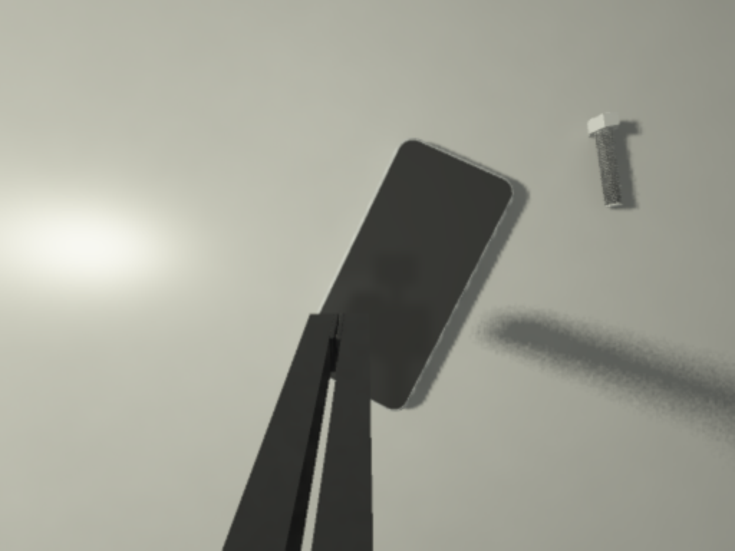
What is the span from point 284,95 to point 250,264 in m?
0.108

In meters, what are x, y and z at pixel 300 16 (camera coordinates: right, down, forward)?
(-0.041, -0.160, 0.176)

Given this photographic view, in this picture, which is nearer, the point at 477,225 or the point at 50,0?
the point at 477,225

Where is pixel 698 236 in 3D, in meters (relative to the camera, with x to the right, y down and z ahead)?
(0.182, -0.022, 0.157)

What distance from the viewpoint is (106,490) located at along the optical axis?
195 mm

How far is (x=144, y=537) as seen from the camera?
193 mm

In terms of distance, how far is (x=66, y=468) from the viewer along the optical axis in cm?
19.8

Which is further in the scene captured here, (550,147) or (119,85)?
(119,85)

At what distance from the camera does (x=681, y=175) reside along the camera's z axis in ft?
0.517

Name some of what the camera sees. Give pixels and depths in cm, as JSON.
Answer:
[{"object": "bolt", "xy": [606, 155], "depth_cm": 15.3}, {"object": "phone", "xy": [417, 260], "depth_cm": 16.4}]

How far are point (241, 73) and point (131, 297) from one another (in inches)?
6.40

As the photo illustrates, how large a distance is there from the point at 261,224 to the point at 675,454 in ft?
0.903

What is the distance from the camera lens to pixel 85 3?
0.189 meters

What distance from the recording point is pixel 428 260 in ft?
0.536

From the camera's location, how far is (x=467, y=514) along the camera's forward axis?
0.172m

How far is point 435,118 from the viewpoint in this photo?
0.555 ft

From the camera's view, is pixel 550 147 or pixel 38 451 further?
pixel 38 451

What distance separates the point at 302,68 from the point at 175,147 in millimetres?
96
